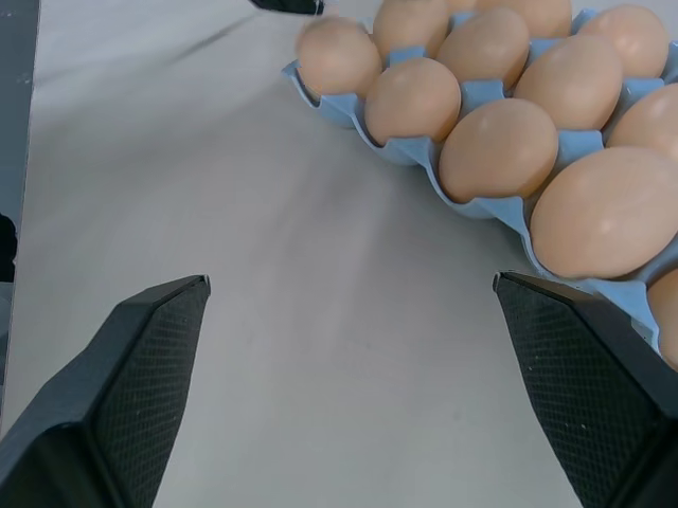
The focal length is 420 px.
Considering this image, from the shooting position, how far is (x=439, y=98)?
0.173 meters

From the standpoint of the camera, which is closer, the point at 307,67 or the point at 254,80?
the point at 307,67

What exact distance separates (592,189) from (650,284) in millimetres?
40

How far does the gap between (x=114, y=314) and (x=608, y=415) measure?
0.266ft

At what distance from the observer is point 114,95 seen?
26.8 centimetres

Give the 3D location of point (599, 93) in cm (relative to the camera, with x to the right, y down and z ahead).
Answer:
(10.9, -6.6, 17.0)

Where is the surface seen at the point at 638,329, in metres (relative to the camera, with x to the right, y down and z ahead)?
(0.100, 0.025, 0.135)

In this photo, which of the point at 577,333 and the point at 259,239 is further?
the point at 259,239

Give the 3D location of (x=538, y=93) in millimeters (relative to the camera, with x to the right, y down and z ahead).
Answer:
(87, -68, 176)

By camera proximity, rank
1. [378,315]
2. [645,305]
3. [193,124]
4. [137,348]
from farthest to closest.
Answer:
[193,124] > [378,315] > [645,305] > [137,348]

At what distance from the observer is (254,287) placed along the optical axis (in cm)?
18.1

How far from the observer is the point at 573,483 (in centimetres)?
7.1

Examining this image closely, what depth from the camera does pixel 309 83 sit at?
20.8 centimetres

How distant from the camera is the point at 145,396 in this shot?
0.067 m

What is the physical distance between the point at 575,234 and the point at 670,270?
0.125ft

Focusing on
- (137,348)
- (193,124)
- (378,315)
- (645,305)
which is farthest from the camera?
(193,124)

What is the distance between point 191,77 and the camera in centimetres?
27.1

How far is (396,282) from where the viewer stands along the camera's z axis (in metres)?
0.177

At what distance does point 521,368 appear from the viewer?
0.091 meters

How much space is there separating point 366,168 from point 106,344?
0.168m

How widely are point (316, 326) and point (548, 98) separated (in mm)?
136

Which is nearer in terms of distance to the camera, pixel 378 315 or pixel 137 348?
pixel 137 348

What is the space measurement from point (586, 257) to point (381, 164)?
107 millimetres
